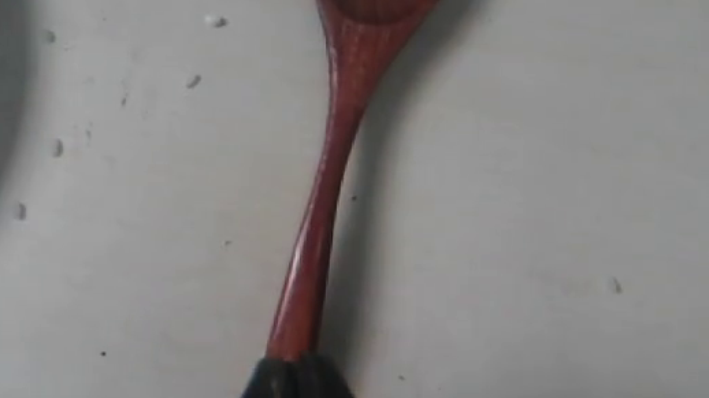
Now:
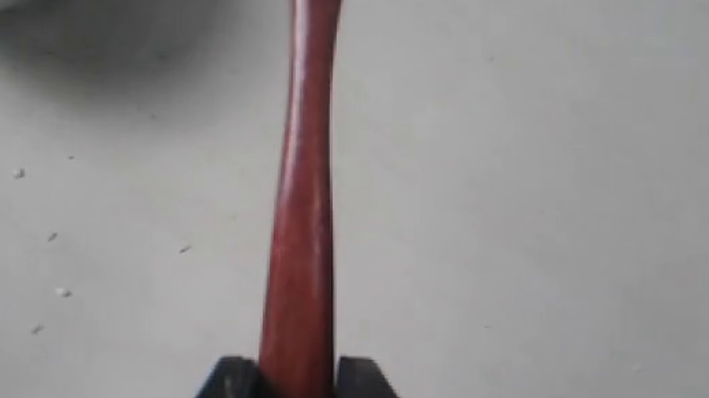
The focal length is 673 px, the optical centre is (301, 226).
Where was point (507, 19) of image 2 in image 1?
out of view
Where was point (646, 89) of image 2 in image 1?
out of view
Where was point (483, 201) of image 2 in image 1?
out of view
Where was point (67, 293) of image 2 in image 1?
[217, 17]
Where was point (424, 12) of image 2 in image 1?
out of view
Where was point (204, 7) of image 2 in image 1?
out of view
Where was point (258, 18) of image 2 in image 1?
out of view
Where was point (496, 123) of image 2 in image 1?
out of view
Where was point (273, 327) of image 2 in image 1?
moved
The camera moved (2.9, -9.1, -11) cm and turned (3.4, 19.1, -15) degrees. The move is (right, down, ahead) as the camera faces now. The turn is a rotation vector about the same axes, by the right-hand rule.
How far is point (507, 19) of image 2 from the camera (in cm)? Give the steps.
In image 1: out of view, so can't triangulate
Estimated depth ≈ 37.2 cm
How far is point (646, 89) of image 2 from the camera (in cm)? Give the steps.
In image 1: out of view, so can't triangulate
Estimated depth ≈ 39.5 cm
